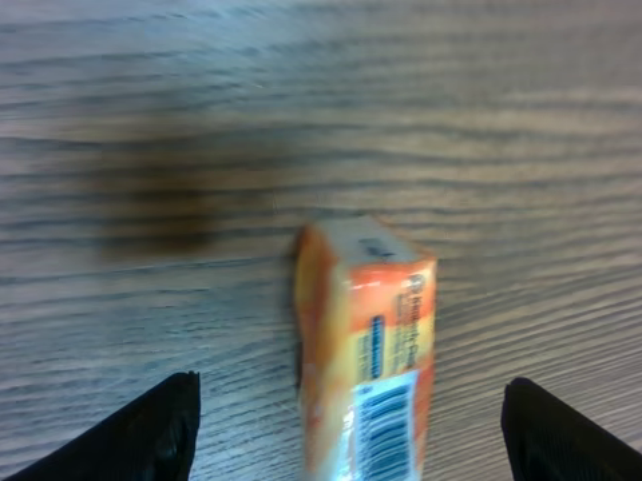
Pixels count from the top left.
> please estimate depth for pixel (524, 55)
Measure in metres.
0.140 metres.
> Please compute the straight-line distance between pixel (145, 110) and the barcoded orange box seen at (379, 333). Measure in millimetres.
85 millimetres.
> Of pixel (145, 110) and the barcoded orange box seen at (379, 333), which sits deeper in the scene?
Pixel (145, 110).
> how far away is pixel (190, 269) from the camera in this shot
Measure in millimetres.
132 millimetres.
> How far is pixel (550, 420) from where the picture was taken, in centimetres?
7.0 centimetres.
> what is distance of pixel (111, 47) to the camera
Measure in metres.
0.113 metres.
